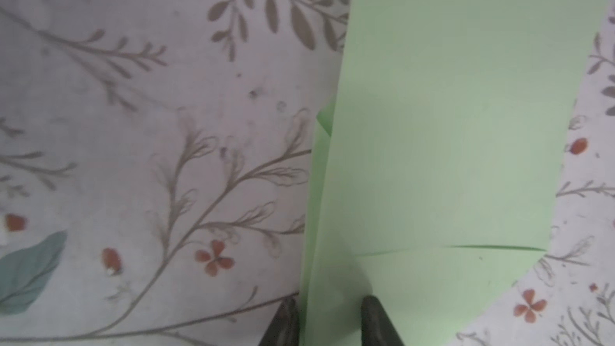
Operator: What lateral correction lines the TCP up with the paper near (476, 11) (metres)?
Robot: 0.051 metres to the right, more or less.
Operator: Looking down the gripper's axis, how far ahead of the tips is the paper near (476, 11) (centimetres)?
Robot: 4.1 centimetres.
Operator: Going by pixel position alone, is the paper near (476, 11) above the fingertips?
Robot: Yes.
